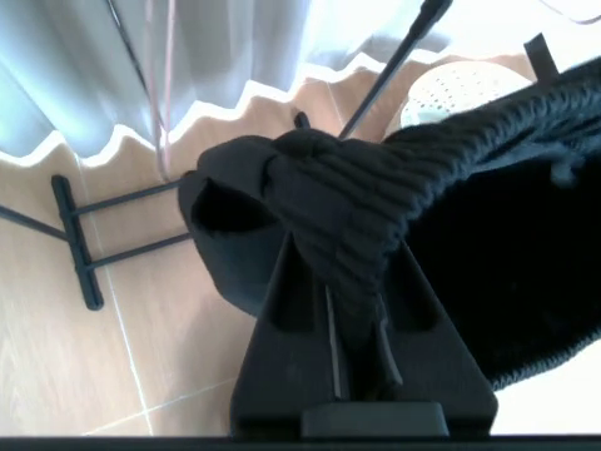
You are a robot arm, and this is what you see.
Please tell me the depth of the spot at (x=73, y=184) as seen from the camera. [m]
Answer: roughly 1.204 meters
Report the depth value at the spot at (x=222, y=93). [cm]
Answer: roughly 120.7 centimeters
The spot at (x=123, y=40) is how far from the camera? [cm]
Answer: roughly 78.0 centimeters
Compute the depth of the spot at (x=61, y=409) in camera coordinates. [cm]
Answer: roughly 109.2 centimeters
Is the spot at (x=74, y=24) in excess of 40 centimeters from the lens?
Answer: yep
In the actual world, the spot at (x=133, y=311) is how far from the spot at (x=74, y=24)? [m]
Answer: roughly 0.751 meters
